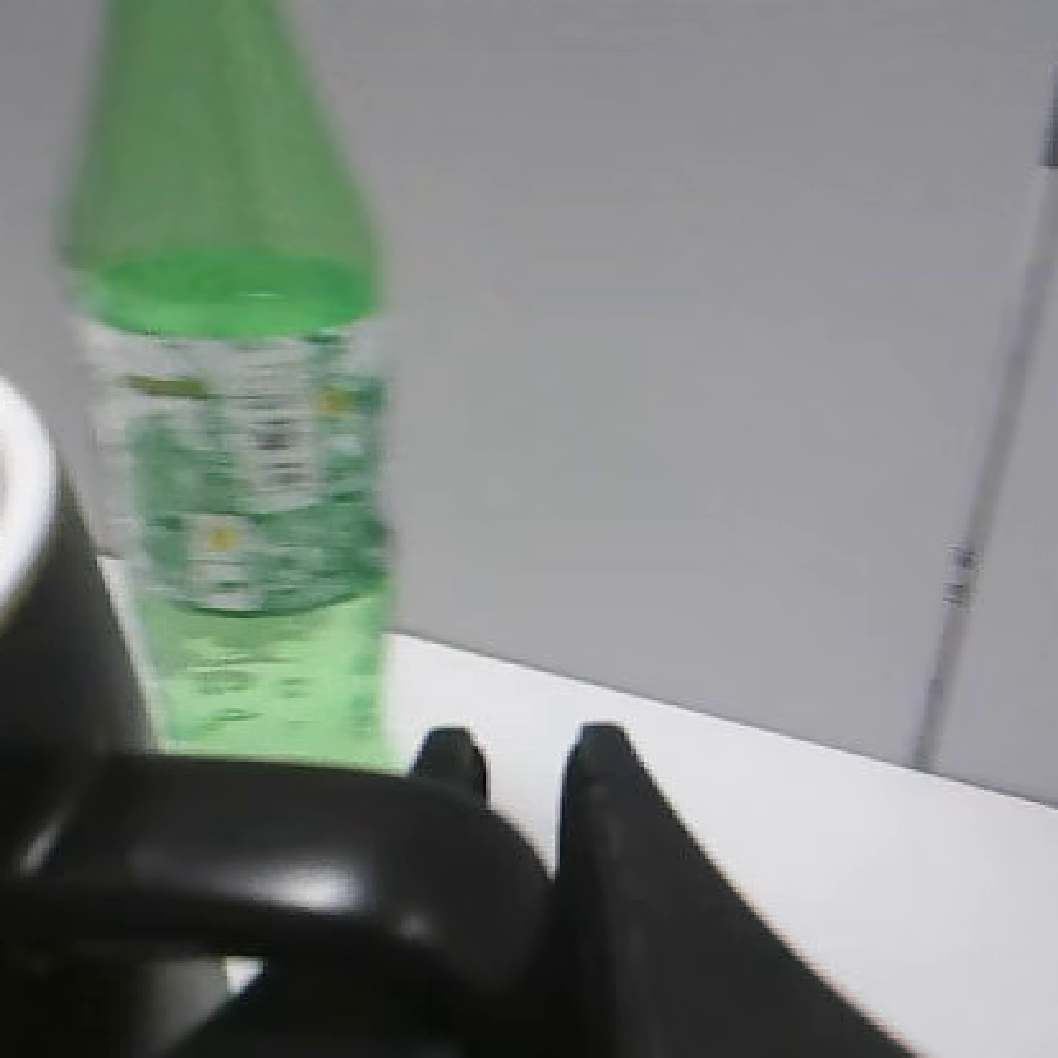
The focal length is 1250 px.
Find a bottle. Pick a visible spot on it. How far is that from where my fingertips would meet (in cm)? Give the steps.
Where the fingertips would meet: pixel (527, 830), depth ≈ 12.1 cm
Bottle: pixel (218, 254), depth ≈ 21.8 cm
Ahead = object depth - fingertip depth = 21.8 - 12.1 = 9.7 cm
Right of the fingertips ≈ -5.4 cm
Down from the fingertips ≈ -8.0 cm
Total distance = √(ahead² + right² + down²) = √(9.7² + (-5.4)² + (-8.0)²) = 13.7 cm
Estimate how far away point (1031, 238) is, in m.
0.298
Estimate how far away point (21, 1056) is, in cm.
8.9
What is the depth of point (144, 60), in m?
0.211
